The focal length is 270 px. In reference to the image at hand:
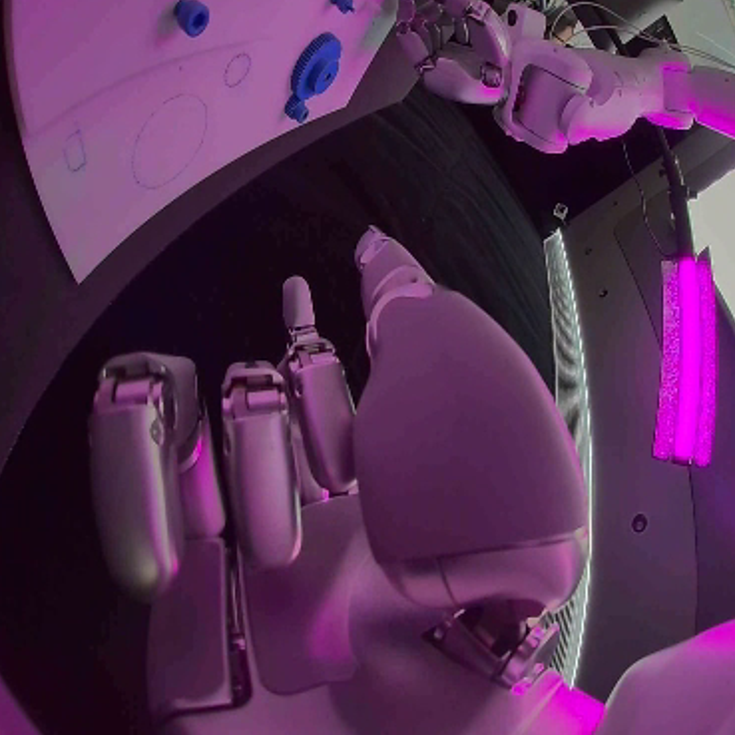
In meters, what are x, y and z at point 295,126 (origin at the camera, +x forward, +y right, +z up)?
(0.266, -0.089, 0.232)

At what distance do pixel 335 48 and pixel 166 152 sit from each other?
6.80 inches

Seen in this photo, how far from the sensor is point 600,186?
1864 mm

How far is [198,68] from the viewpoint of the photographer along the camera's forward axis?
101mm

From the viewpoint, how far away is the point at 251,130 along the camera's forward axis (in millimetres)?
201

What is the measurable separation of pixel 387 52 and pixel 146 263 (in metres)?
0.419

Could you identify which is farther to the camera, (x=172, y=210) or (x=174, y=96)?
(x=172, y=210)

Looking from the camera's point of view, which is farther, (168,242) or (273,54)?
(168,242)

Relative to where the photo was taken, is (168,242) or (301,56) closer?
(301,56)

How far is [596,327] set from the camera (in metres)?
1.419

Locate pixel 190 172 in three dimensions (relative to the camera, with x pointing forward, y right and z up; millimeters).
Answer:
(168, -148, 125)

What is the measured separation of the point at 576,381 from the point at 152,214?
191.3cm

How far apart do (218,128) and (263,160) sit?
5.48 inches

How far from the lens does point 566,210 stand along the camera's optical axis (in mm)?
2151

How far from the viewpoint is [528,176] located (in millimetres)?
2140

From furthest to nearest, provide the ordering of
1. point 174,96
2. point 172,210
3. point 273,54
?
point 172,210
point 273,54
point 174,96

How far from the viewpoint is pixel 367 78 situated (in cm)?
33.1

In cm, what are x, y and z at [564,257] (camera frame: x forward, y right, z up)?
(200.7, 184.4, 78.2)

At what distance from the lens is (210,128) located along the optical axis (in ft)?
0.499

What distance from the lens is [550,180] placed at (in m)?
2.078

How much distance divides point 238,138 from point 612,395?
1.785 metres

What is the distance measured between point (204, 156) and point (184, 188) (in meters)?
0.028

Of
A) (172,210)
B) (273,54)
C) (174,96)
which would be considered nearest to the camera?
(174,96)
